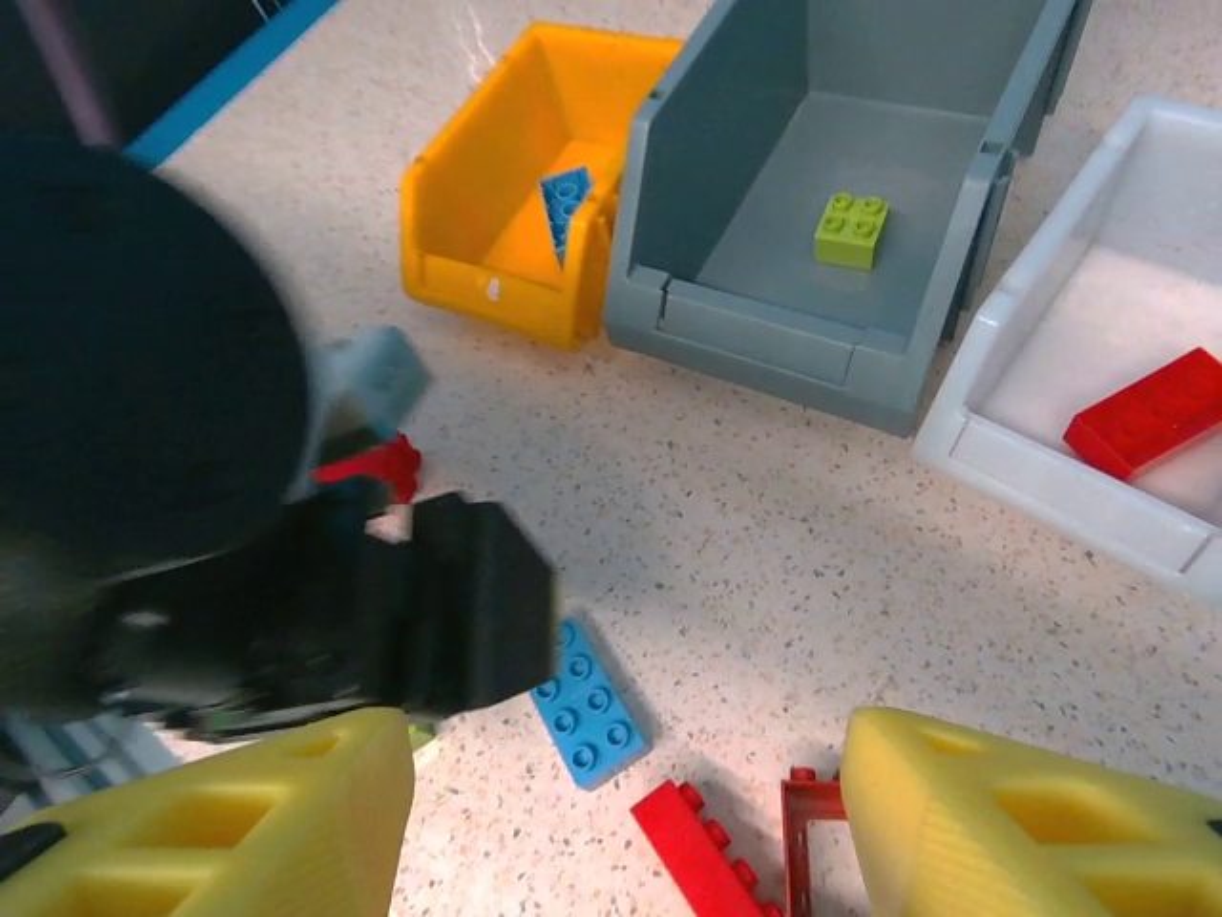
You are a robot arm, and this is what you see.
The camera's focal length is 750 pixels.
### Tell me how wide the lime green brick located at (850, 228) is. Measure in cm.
3.1 cm

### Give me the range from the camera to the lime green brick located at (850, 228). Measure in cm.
39.2 cm

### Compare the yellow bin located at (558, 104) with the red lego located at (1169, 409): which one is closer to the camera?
the red lego

